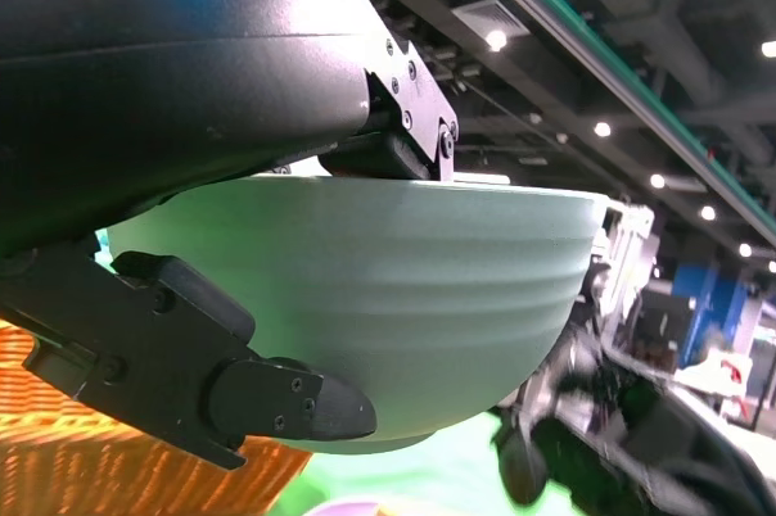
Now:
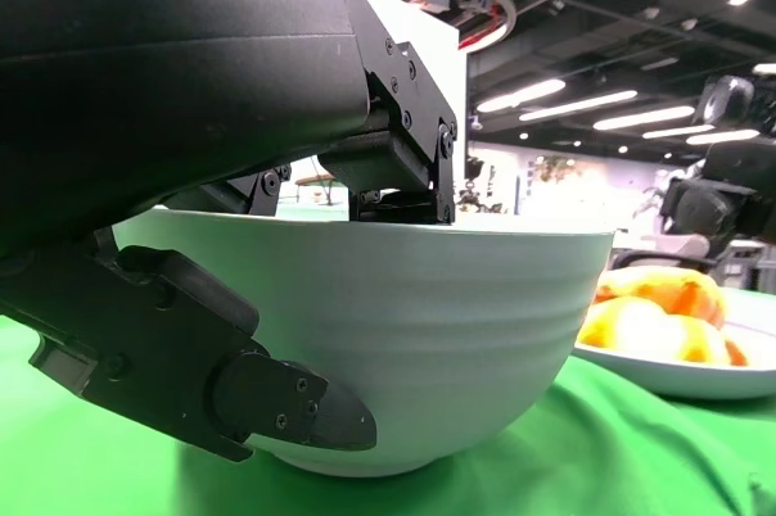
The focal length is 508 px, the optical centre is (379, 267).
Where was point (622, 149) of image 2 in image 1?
hidden
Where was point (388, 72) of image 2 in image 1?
moved
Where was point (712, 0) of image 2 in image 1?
[582, 125]
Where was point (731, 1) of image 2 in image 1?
[596, 131]
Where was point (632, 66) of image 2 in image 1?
[512, 156]
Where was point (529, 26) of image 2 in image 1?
hidden
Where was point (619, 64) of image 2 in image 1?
[501, 153]
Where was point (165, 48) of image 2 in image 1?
on the gripper
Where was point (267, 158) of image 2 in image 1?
on the gripper
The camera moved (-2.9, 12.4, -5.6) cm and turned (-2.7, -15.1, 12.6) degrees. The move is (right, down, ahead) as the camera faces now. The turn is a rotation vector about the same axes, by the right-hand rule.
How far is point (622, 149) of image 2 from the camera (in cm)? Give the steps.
In image 1: hidden, so can't triangulate
Estimated depth ~ 562.2 cm
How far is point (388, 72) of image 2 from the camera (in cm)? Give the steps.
In image 1: it moved, so can't triangulate
Estimated depth ~ 12.8 cm
